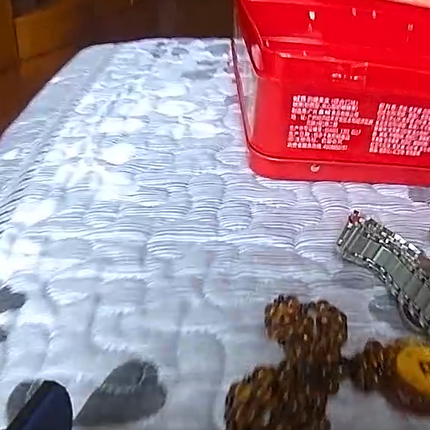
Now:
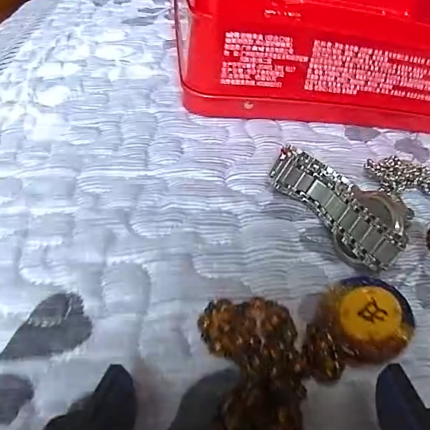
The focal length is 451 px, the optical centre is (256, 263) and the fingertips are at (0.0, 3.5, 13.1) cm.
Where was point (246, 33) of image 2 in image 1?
[312, 97]
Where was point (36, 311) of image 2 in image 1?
[109, 377]
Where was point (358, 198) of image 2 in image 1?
[424, 267]
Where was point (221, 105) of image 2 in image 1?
[288, 168]
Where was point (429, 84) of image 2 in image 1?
out of view
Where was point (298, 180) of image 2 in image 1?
[365, 247]
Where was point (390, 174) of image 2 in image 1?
out of view
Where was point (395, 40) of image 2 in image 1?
out of view
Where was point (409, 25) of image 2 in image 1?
out of view
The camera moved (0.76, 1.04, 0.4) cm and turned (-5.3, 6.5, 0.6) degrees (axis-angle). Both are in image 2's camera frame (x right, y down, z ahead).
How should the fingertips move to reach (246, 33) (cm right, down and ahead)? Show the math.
Match in image 1: (312, 97)
Lens distortion: too large to triangulate
Depth ≈ 19.0 cm
Right of the camera ≈ -0.5 cm
Down from the camera ≈ -10.7 cm
Offset = (right, down, depth) - fingertips = (-0.5, -10.7, 19.0) - (0.0, 3.5, 13.1) = (-0.5, -14.2, 5.9) cm
Between the fingers? no
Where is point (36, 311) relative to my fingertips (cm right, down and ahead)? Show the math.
Match in image 1: (109, 377)
Lens distortion: too large to triangulate
Depth ≈ 13.4 cm
Right of the camera ≈ -7.2 cm
Down from the camera ≈ 1.6 cm
Offset = (right, down, depth) - fingertips = (-7.2, 1.6, 13.4) - (0.0, 3.5, 13.1) = (-7.2, -1.9, 0.3) cm
Between the fingers? no
